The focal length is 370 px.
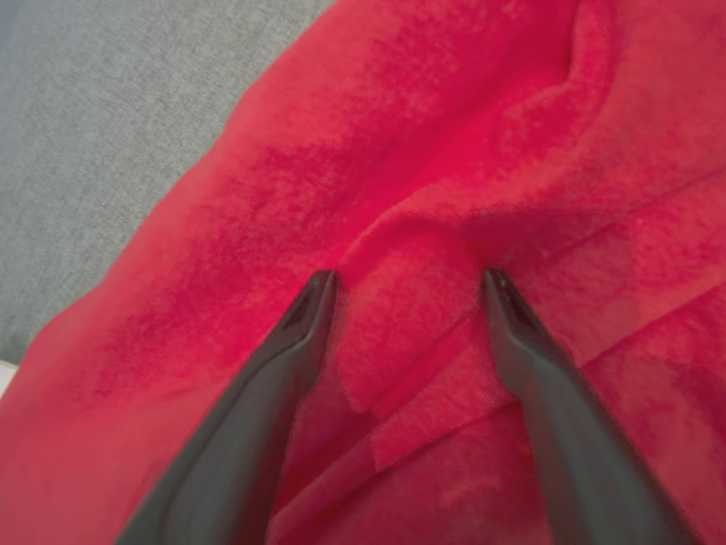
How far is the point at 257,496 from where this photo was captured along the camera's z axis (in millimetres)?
65

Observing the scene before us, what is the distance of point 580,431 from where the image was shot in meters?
0.062

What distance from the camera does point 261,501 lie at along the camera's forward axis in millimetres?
66

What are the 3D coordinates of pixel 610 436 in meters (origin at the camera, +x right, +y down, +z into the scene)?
(0.042, 0.028, 0.059)

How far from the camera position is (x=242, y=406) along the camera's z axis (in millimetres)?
71

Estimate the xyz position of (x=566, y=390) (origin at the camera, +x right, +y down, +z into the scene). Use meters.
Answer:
(0.039, 0.023, 0.067)

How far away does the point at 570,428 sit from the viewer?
2.49 inches

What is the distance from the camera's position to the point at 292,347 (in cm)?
8.2

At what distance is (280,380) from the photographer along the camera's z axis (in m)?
0.076

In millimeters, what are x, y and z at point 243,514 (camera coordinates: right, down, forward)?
(-19, 39, 61)

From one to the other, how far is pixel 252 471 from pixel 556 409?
0.182 ft

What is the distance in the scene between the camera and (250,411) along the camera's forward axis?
0.070 metres

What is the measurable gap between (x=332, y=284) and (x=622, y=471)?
7.2 cm

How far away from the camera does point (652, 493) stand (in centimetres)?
5.1
